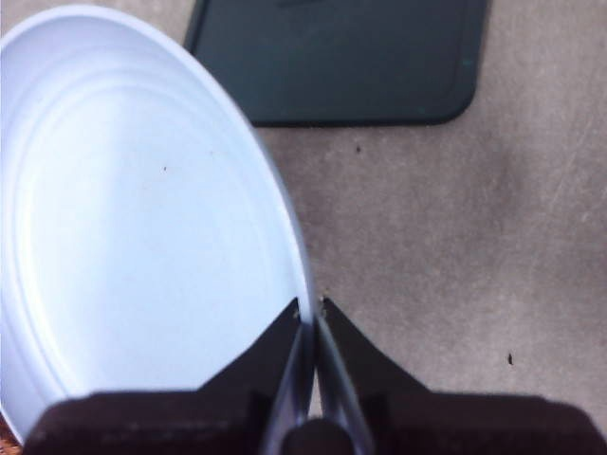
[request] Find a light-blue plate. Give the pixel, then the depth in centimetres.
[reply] <143, 218>, 18 centimetres
